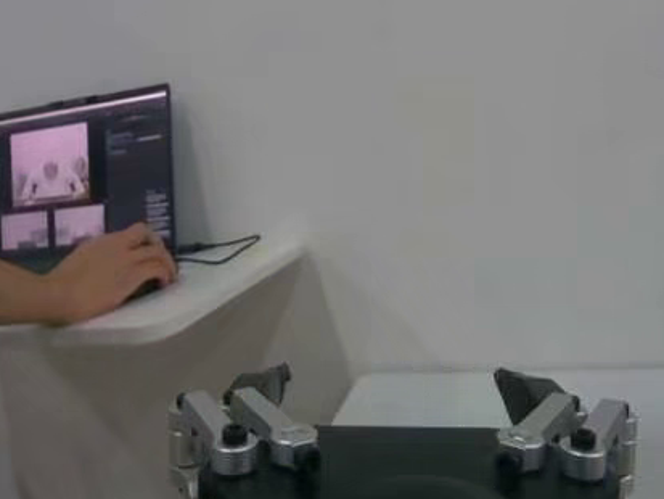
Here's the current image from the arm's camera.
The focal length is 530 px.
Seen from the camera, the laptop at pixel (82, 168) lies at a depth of 85.5 cm.
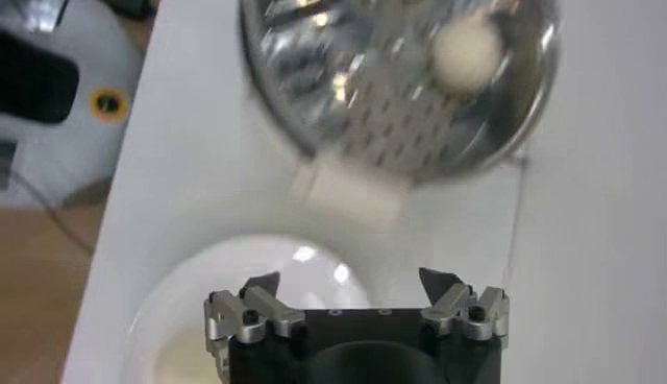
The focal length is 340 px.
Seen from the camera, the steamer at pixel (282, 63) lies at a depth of 31.7 cm.
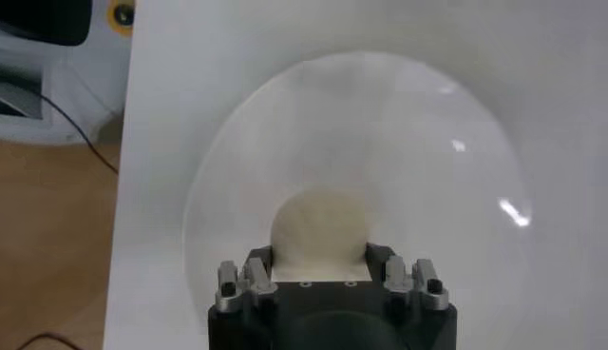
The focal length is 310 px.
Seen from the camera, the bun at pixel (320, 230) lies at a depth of 22.3 cm.
